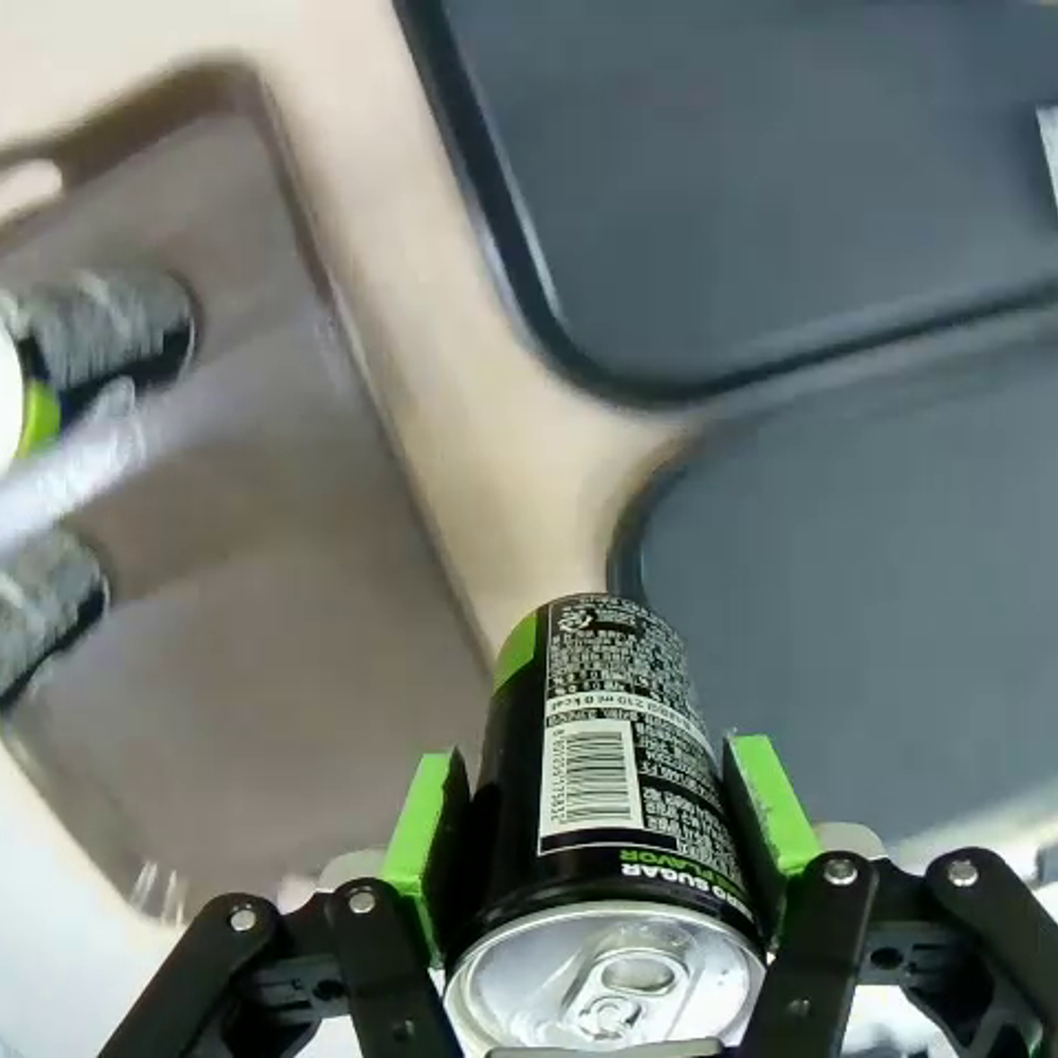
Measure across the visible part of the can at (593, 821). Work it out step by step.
True size ≈ 4.1 cm
Opposite edges: (469, 825), (726, 817)
Size in pixels = √((726 - 469)² + (825 - 817)²) = 257 px
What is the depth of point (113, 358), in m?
0.202
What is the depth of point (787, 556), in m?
0.312
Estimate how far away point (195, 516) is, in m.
0.300
